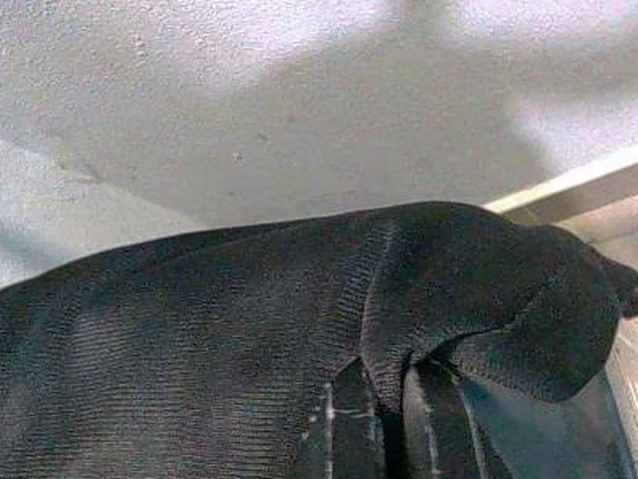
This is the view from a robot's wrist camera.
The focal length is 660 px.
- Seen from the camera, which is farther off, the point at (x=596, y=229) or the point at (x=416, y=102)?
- The point at (x=596, y=229)
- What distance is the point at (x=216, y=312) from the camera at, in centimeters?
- 13.3 cm
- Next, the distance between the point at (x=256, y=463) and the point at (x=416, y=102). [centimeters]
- 51.1 cm
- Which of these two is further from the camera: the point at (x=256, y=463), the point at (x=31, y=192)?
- The point at (x=31, y=192)
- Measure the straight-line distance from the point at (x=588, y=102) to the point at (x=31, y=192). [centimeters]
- 51.9 cm
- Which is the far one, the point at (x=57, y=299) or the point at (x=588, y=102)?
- The point at (x=588, y=102)
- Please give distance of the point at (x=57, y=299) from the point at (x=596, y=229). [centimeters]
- 71.3 cm
